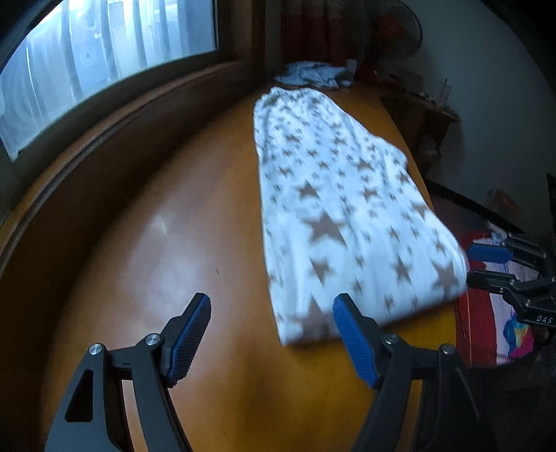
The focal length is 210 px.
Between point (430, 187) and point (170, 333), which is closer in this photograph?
point (170, 333)

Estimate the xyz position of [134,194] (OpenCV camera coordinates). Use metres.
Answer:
(-0.199, -0.058, 0.248)

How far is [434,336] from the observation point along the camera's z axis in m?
0.132

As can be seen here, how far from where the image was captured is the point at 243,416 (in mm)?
110

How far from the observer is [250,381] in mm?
127

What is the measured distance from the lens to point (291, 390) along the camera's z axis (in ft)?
0.405

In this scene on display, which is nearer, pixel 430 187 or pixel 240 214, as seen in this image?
pixel 240 214

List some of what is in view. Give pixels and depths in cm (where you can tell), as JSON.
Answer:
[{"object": "orange-brown wooden table", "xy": [156, 243], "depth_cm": 20.0}, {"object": "crumpled blue-grey garment", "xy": [312, 74], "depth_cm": 61.7}, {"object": "window", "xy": [104, 52]}, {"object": "standing fan", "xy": [396, 31]}]

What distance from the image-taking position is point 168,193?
24.6 cm

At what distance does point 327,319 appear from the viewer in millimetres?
129

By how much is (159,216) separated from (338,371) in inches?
9.37

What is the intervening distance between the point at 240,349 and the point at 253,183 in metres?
0.184

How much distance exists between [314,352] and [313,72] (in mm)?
857

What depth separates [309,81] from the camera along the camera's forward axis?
0.625m

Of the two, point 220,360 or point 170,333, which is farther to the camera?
point 220,360

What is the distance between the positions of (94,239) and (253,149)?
0.263m

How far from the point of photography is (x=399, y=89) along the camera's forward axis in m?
0.917

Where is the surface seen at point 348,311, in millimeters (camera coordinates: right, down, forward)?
(35, 36, 94)
